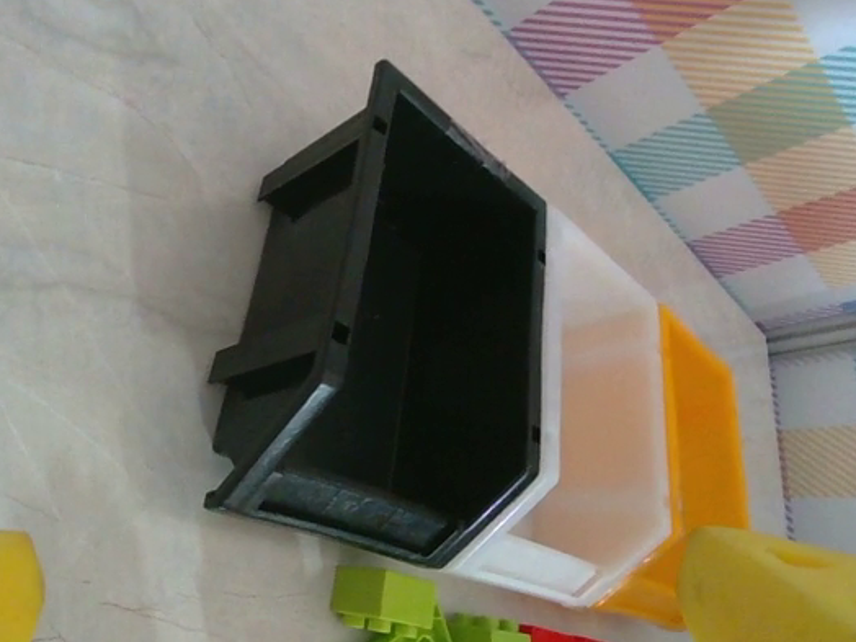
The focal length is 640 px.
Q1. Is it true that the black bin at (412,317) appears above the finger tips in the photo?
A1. Yes.

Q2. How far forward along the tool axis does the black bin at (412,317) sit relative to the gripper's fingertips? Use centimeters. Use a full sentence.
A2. In the pointing direction, the distance still to close between the jaws and the black bin at (412,317) is 24.8 cm.

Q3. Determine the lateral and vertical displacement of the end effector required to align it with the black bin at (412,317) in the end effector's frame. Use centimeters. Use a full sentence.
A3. Aligning the claw with the black bin at (412,317) in the gripper frame takes 3.2 cm to the right and 8.0 cm down.

